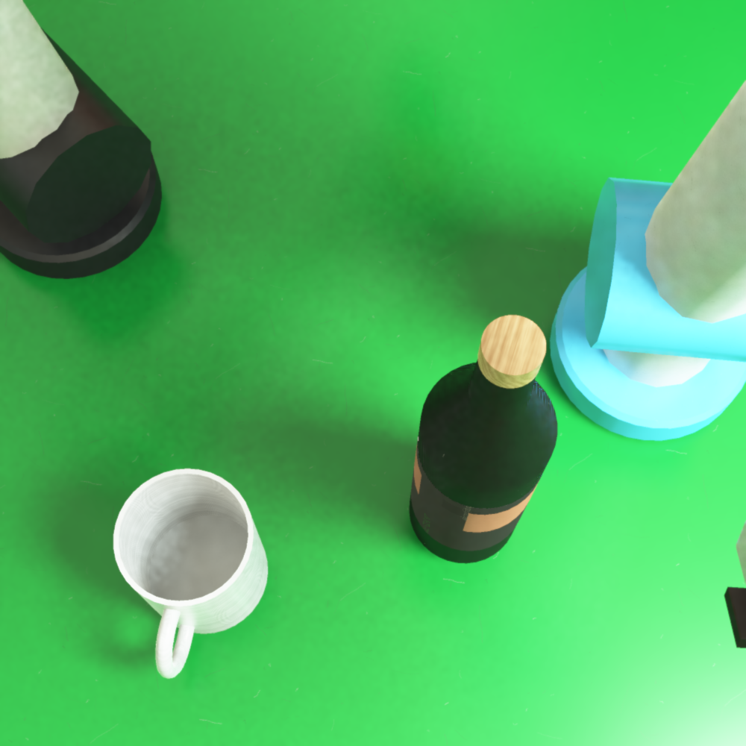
Query: How far are the bottle at pixel 483,445 and the spot at pixel 604,355 from each other? I need it in cm.
Result: about 24.8 centimeters
Query: How far are the mug at pixel 190,557 and the spot at pixel 56,255 from each other? I need it in cm.
Result: about 24.3 centimeters
Query: How far are the spot at pixel 357,615 and the spot at pixel 2,247 from each other? I need it in cm.
Result: about 37.5 centimeters
Query: How far are the spot at pixel 433,408 and the spot at pixel 195,254 from each other? I need it in cm.
Result: about 32.7 centimeters
Query: How far from the camera would you say the mug at pixel 190,557 is? I need it in cm.
Result: about 78.9 centimeters
Query: Work out how far the bottle at pixel 483,445 is from the camera's viewpoint. I need it in cm.
Result: about 59.4 centimeters
